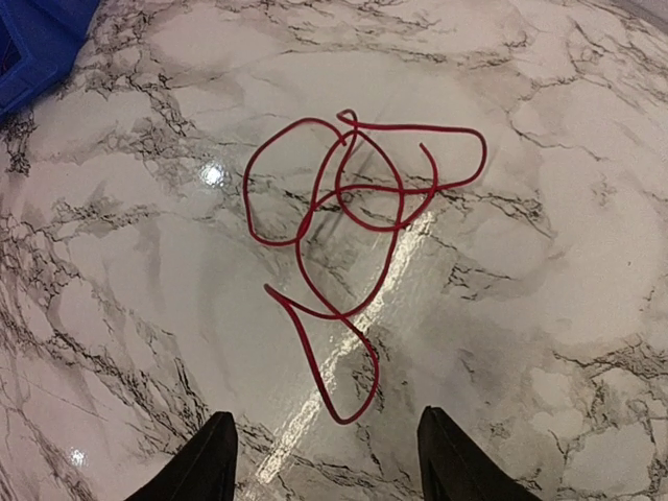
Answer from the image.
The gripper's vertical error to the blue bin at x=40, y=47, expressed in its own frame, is 15.5 cm up.
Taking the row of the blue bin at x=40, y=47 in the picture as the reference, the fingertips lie below it.
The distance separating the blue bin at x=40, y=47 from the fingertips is 37.1 cm.
